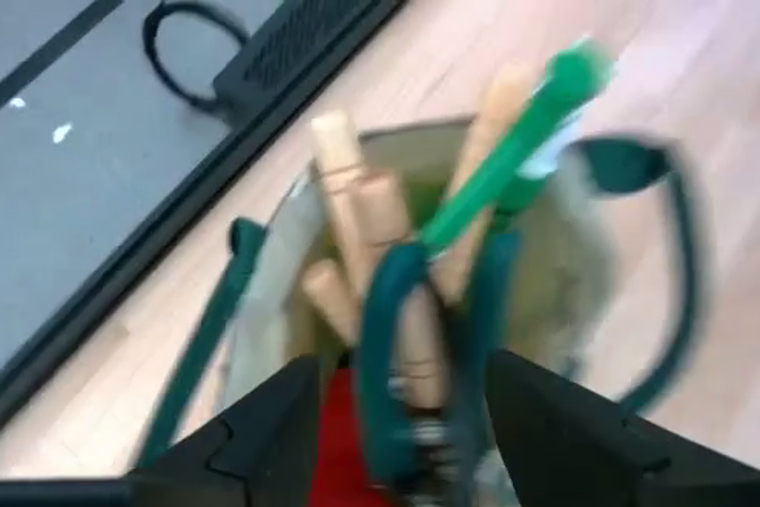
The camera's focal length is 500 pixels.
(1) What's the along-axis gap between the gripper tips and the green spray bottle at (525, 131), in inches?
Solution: 2.4 in.
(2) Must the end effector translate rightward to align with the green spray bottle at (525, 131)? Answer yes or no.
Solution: Yes.
